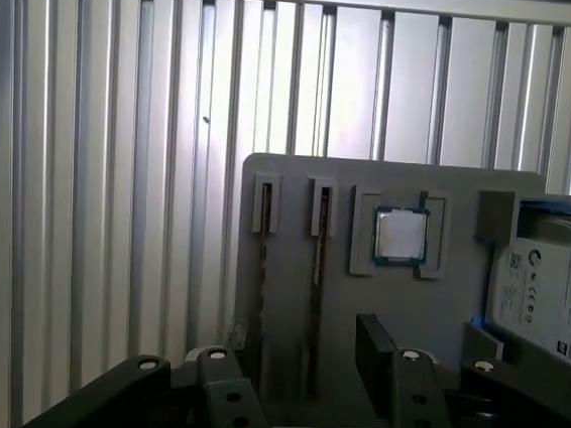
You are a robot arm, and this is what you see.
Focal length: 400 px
please estimate depth for the gray holder near (291,273)
[1] 5.4 in [2] 20.4 in [3] 10.5 in
3
How far apart are the spot at (400,272) and the ram near (318,273) in real space, point to point?
[1] 2.2 in [2] 1.2 in
1
what is distance of the spot at (19,199) to the camera
[1] 10.2 in [2] 44.4 in [3] 21.3 in
1
How far does the camera sit from the ram near (318,273)?
[1] 7.4 in [2] 14.7 in [3] 20.7 in [4] 10.4 in
4
What depth does the camera see the bench near (105,171) at?
[1] 15.2 in [2] 10.3 in [3] 4.7 in [4] 7.0 in
2
